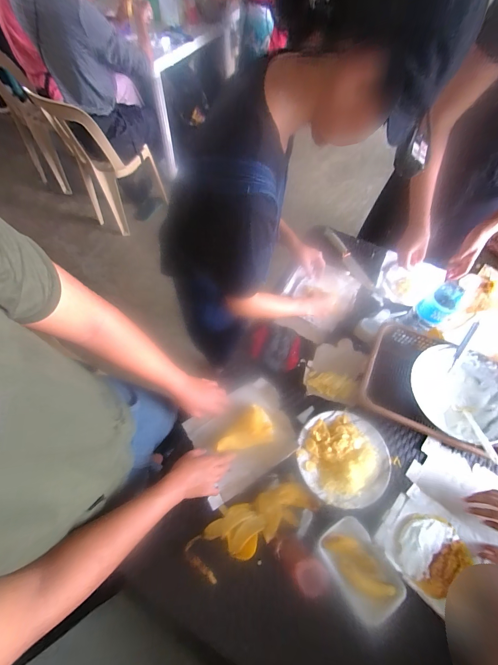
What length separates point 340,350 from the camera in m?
0.841

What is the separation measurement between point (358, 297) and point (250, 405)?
55.9 cm

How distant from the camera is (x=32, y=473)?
230mm

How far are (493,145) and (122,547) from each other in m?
1.371

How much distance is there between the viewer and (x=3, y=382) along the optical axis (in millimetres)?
211

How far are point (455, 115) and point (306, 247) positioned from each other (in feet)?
1.850

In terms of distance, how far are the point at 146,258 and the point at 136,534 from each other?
208.5 cm

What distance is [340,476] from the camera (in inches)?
26.65

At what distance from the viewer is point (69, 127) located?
1.836 meters

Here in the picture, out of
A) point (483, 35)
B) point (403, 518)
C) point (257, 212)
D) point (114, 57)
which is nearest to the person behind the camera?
point (257, 212)

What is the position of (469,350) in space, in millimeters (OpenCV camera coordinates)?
(642, 68, 855)

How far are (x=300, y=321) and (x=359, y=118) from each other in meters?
0.511

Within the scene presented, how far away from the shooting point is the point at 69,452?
0.283m

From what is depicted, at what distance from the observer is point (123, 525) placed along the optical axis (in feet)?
1.290

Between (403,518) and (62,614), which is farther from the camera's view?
(403,518)

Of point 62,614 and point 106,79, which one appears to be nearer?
point 62,614

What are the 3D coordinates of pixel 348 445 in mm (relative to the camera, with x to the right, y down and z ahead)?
(263, 316, 724)

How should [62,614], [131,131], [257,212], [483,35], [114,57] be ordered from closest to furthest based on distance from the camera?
[62,614] < [257,212] < [483,35] < [114,57] < [131,131]

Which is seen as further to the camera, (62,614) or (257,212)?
(257,212)

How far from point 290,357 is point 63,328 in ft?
2.049

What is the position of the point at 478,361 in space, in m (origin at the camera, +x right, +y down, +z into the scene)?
(0.676, 0.103, 0.862)

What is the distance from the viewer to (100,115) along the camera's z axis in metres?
1.881

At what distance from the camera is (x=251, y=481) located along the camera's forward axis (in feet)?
2.126
